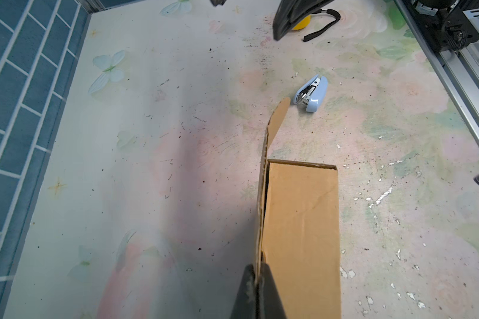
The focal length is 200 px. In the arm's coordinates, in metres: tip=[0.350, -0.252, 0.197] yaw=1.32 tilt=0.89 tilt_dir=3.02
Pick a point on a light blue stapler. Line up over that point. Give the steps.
Light blue stapler: pixel (311, 93)
Spot straight below the gripper: (275, 258)
Offset right in the picture ≈ 0.070 m
Offset up in the picture ≈ 0.223 m
Picture right, in the arm's axes = (cos(yaw), sin(yaw)) = (cos(1.32), sin(1.32)) = (0.248, 0.969)
Picture up, in the arm's axes = (-sin(yaw), cos(yaw)) = (-0.969, 0.248)
Move = offset right × picture right + offset up × picture up = 0.070 × (0.248, 0.969) + 0.223 × (-0.969, 0.248) = (-0.199, 0.123) m
Goal = tip + move = (0.350, -0.252) + (-0.199, 0.123) = (0.151, -0.129) m
Length of the move = √((-0.199)² + 0.123²) = 0.234 m
Already lined up (within 0.02 m)? 0.234 ≥ 0.02, so no
